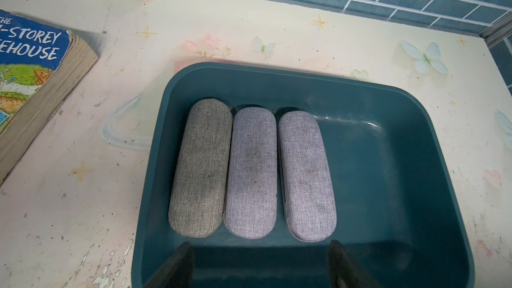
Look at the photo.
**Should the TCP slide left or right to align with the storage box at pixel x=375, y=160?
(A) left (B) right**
B

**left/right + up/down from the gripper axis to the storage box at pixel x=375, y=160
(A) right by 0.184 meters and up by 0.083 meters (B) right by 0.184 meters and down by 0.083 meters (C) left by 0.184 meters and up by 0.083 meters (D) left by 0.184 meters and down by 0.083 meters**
B

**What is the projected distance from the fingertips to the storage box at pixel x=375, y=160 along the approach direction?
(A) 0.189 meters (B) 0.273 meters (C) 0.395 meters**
A

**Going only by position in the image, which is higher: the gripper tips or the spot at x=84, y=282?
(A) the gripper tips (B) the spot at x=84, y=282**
A

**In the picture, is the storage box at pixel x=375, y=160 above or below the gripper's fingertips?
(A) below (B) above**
B

